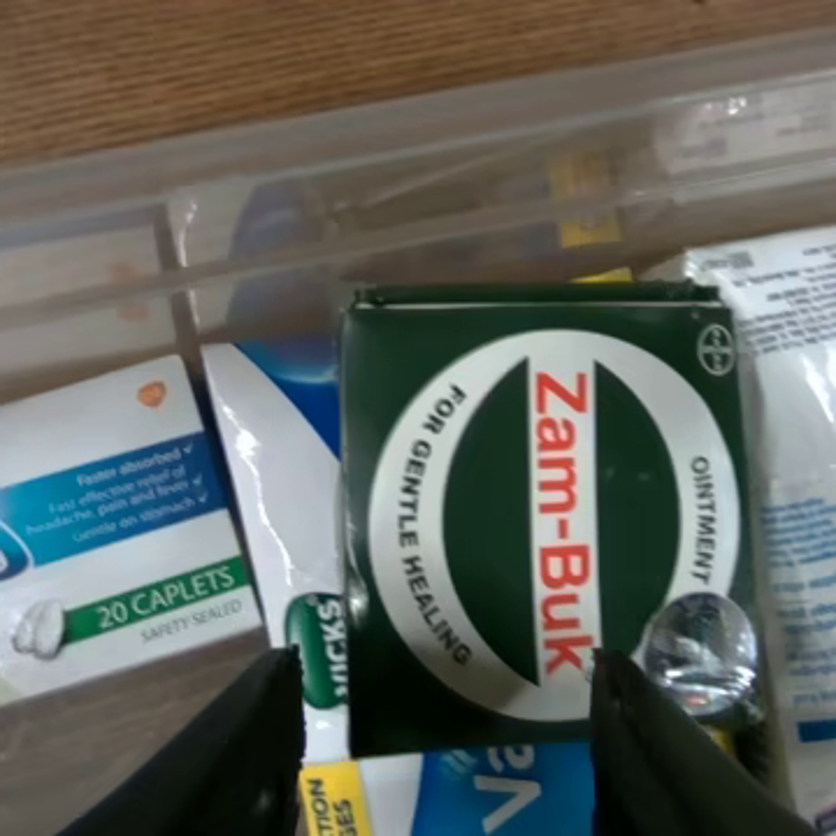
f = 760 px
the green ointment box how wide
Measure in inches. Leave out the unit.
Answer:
2.3
